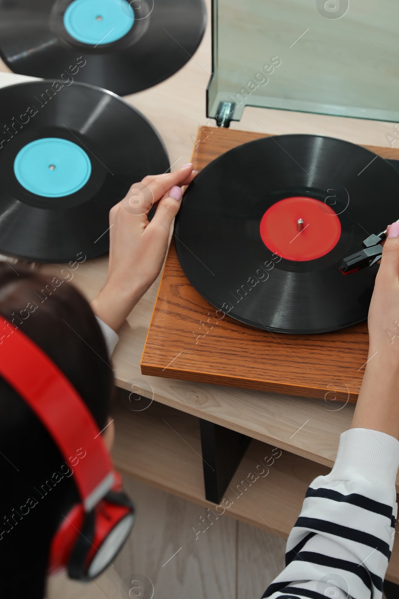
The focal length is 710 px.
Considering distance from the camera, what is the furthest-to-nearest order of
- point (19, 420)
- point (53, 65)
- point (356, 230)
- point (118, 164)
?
1. point (53, 65)
2. point (118, 164)
3. point (356, 230)
4. point (19, 420)

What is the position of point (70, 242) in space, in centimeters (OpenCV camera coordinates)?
(-19, -9, 107)

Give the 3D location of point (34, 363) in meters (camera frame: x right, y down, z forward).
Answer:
(-0.09, 0.04, 0.39)

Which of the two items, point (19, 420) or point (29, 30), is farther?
point (29, 30)

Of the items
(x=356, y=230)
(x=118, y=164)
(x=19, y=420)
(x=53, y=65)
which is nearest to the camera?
(x=19, y=420)

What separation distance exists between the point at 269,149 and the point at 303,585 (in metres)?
0.59

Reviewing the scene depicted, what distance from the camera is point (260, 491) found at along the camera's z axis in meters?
1.20

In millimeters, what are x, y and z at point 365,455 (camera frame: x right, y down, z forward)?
(190, 178, 800)

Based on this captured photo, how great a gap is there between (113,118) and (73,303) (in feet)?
2.48

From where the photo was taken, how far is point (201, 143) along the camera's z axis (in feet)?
3.53

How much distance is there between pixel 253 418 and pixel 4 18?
3.12 feet

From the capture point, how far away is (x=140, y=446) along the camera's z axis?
49.9 inches

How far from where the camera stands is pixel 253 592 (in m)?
1.38

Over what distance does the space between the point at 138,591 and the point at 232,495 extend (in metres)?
0.28

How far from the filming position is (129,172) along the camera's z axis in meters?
1.11

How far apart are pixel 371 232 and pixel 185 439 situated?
55 cm

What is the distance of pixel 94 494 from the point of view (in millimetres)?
393

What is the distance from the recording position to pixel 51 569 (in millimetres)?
460

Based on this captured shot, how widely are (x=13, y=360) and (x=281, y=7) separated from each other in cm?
97

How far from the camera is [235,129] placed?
3.74 ft

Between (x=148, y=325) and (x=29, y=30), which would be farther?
(x=29, y=30)

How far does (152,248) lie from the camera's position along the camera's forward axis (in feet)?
3.20

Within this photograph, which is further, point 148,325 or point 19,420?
point 148,325
